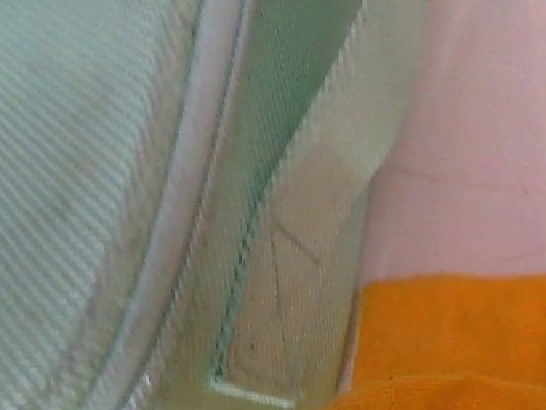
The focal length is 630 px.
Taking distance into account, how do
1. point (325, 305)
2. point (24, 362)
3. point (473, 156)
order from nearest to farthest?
point (24, 362)
point (325, 305)
point (473, 156)

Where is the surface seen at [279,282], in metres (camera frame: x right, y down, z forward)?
(0.001, 0.014, 0.112)

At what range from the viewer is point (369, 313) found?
15.2 centimetres

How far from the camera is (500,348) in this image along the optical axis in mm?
133

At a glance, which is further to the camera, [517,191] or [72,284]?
[517,191]

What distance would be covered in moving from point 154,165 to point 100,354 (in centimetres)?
2.5

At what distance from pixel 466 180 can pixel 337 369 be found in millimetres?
59

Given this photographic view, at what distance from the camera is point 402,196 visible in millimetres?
165

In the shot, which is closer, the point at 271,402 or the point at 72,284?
the point at 72,284

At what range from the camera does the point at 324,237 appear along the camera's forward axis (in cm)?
12.7

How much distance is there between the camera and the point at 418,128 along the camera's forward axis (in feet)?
0.56

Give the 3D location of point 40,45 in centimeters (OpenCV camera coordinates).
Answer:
(-3.6, -2.5, 10.5)

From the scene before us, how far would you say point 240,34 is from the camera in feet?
0.32

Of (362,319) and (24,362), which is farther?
(362,319)

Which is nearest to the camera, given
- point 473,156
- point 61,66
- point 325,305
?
point 61,66

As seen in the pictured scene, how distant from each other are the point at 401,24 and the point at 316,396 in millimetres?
82

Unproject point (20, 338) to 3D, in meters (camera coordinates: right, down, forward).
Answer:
(-0.032, 0.017, 0.082)

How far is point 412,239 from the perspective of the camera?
0.524 ft

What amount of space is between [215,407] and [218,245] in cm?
2.7

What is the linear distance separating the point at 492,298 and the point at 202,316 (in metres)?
0.08

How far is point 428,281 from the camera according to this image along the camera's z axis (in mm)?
151

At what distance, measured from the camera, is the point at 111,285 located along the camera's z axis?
8.1 centimetres
